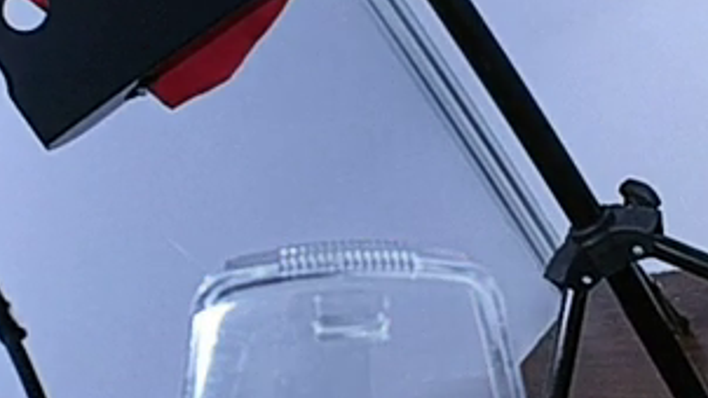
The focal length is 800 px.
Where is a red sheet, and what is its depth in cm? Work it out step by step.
Position in the image: (216, 52)
Opposite edges: (160, 100), (282, 12)
Span in the image = √((282 − 160)² + (100 − 12)²) = 150 px
Physical span ≈ 8.5 cm
Distance = focal length × physical span ÷ span in the image = 800 × 8.5 ÷ 150 = 45.3 cm
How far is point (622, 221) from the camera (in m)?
0.401
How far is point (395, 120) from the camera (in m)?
0.891
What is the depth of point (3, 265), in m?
0.655
